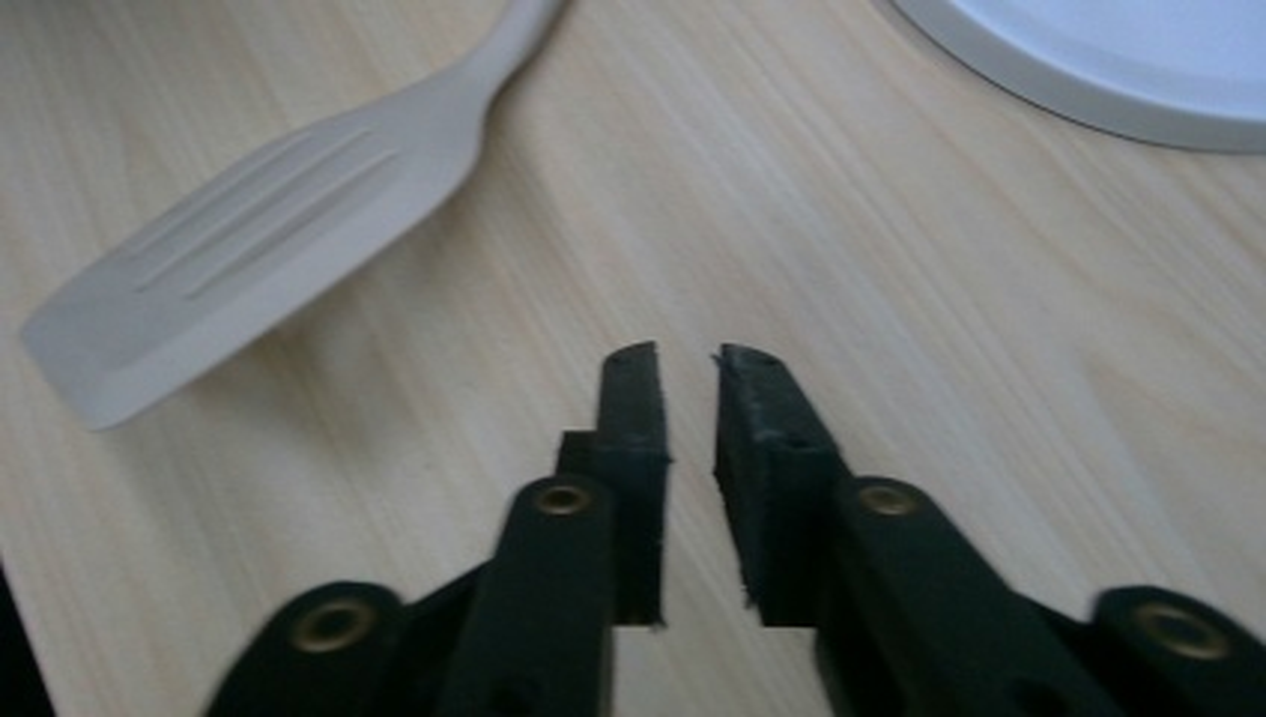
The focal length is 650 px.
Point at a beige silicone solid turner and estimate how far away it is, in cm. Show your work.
Location: (332, 189)
Edge pixels: (54, 383), (530, 54)
Apparent span = sqrt((530 - 54)**2 + (383 - 54)**2) = 579 px
Physical span ~ 12.8 cm
Distance from the camera = focal length * physical span / apparent span = 650 * 12.8 / 579 = 14.4 cm
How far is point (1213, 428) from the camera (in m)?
0.147
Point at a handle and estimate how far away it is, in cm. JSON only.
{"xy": [491, 64], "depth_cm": 16.9}
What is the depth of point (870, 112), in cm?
16.8
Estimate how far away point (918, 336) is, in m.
0.154
